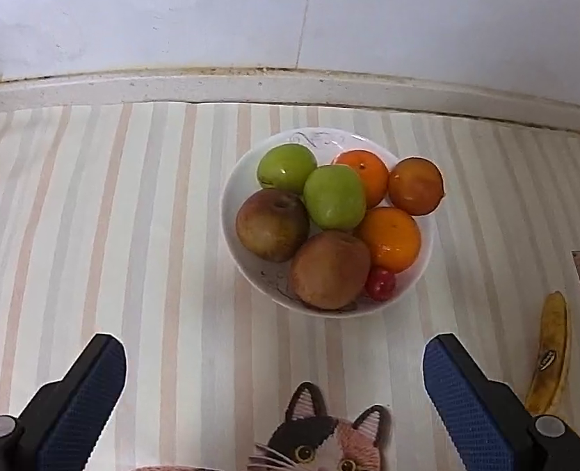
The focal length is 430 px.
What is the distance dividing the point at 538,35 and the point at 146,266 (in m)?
0.53

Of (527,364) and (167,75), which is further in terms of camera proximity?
(167,75)

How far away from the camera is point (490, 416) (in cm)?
8.0

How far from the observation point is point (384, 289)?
1.203ft

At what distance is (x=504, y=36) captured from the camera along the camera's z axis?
1.413 ft

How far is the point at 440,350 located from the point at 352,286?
23.8cm

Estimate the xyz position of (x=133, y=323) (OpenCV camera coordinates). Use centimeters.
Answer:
(-14.3, 8.2, 36.8)

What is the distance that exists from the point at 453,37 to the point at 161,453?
0.53 m

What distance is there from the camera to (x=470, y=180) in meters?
0.49

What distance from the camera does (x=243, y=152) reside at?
0.47m

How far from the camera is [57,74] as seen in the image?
0.44 m

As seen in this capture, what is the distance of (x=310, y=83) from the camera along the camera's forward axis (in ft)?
1.59

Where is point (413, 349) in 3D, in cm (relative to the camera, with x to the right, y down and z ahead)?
(11.9, 11.0, 38.8)

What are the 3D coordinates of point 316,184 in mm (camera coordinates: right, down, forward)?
(23, -44, 369)

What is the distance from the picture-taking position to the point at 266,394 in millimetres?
355

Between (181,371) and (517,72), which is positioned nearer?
(181,371)

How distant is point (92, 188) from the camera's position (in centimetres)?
42.4

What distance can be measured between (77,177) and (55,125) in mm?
93

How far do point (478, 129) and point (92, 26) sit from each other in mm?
505

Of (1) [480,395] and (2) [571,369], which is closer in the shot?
(1) [480,395]

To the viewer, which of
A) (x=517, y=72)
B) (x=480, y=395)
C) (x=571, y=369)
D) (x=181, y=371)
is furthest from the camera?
(x=517, y=72)

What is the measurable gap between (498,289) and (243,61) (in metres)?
0.39

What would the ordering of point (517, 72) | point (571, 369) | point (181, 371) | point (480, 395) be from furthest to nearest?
point (517, 72) → point (571, 369) → point (181, 371) → point (480, 395)
